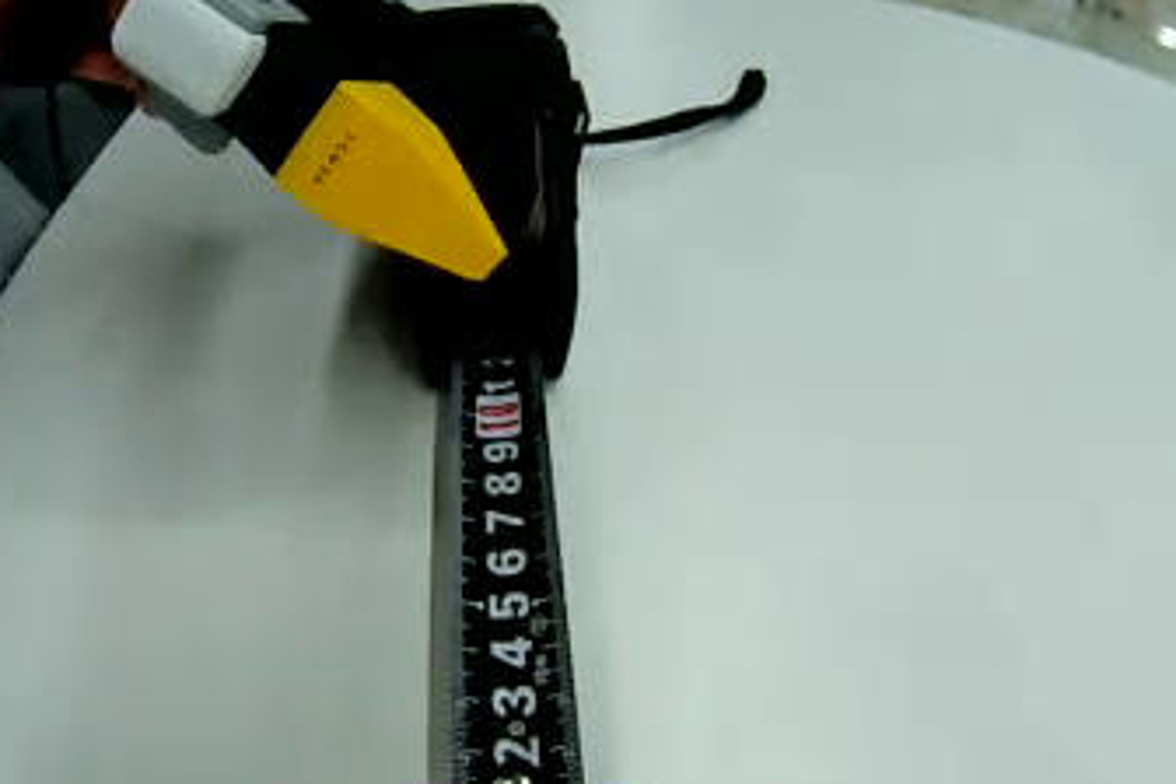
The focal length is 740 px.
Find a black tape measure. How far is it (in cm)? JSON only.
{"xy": [512, 719], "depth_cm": 11.9}
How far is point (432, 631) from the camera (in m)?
0.157
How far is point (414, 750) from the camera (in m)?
0.140
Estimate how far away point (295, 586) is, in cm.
16.4
